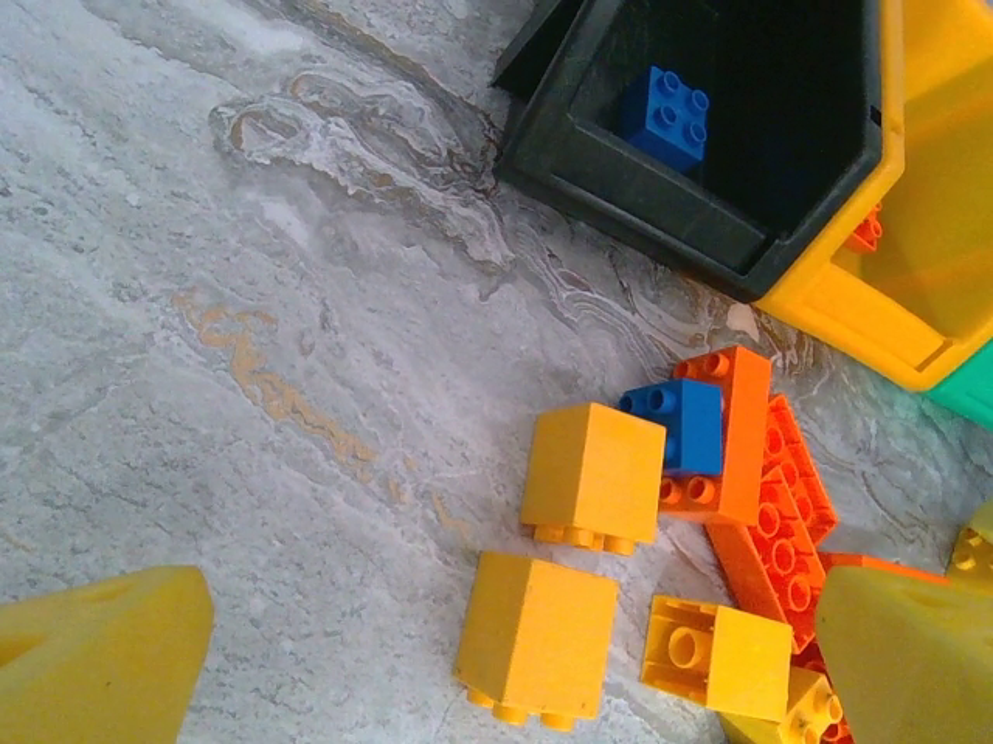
If this photo were flipped horizontally, which side would the small blue plastic brick seen at <663, 115> be on, right or left?

Left.

If the screen darkens row by row starting at the bottom, which of the small blue plastic brick seen at <663, 115> or the yellow-orange lego seen at <539, 619> goes dark first?

The yellow-orange lego.

